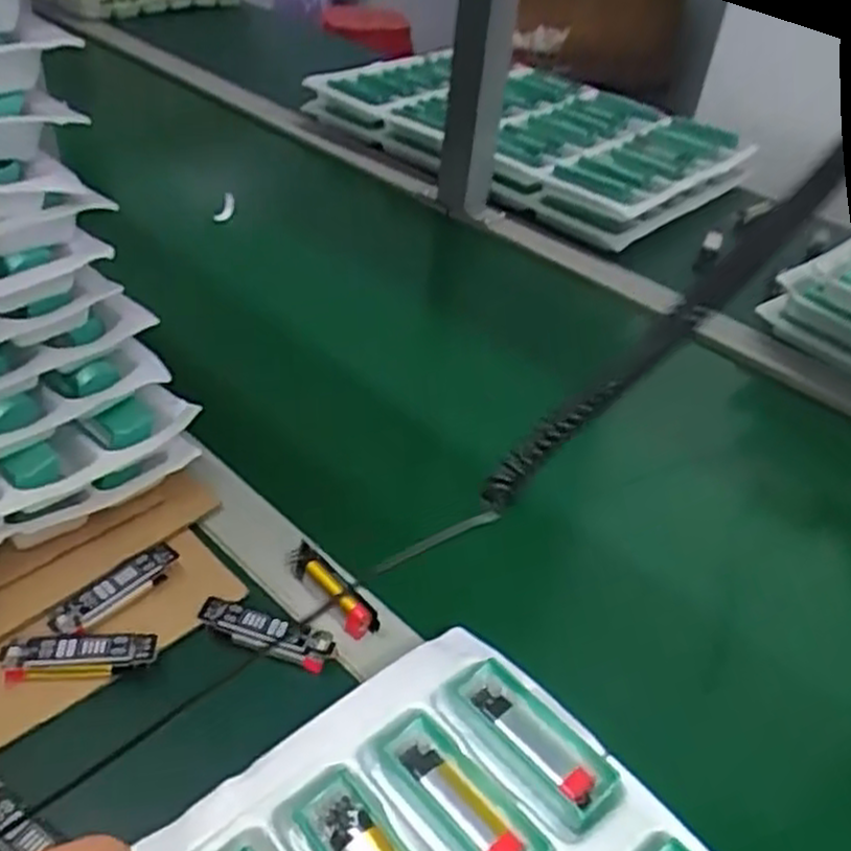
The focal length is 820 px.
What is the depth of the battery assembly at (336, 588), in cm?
44.2
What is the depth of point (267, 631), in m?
0.410
